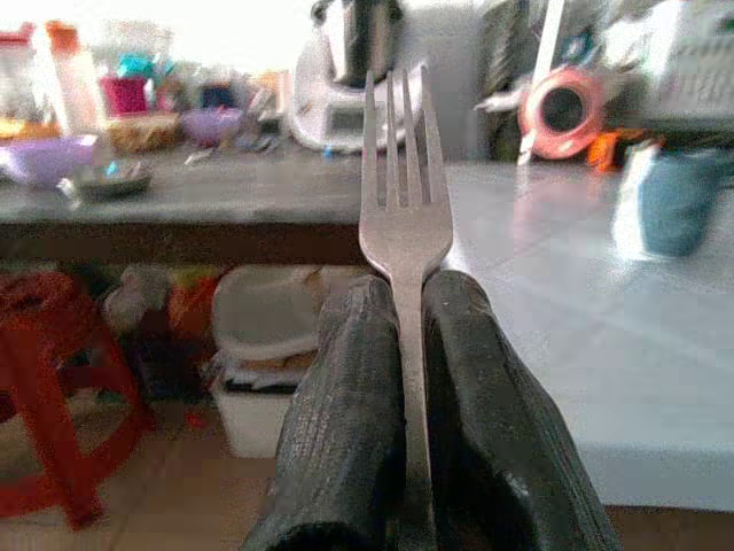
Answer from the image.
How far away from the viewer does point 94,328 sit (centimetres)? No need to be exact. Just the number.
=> 100
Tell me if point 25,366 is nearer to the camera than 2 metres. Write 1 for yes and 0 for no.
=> 1
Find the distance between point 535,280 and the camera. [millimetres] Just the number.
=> 398
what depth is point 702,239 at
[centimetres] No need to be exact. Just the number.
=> 42
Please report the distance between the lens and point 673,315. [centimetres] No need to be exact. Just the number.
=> 34
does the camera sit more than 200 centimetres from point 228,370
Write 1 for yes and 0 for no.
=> 0
